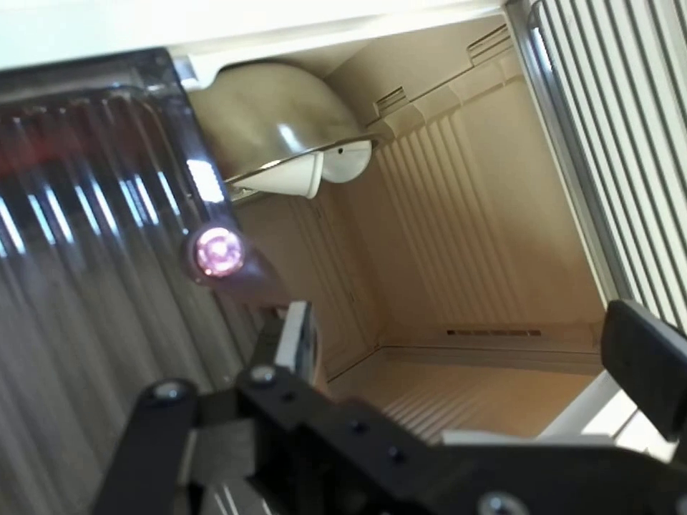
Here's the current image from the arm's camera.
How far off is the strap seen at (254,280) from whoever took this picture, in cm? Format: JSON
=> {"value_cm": 16.5}
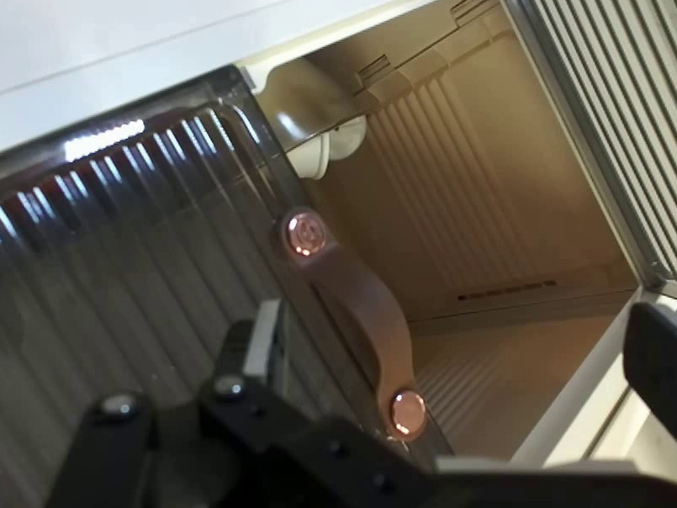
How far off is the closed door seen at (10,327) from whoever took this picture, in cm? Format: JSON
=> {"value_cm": 17.0}
